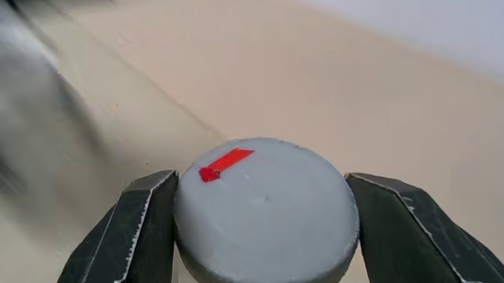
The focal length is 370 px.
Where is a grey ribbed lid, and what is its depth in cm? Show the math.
Location: (267, 212)
Opposite edges: (176, 223), (358, 223)
Size in pixels = 358 - 176 = 182 px
Actual size ≈ 4.3 cm
Distance = focal length * actual size / size in pixels = 370 * 4.3 / 182 = 8.7 cm
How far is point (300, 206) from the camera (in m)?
0.09
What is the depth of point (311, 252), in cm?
8.0
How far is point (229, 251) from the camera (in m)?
0.08
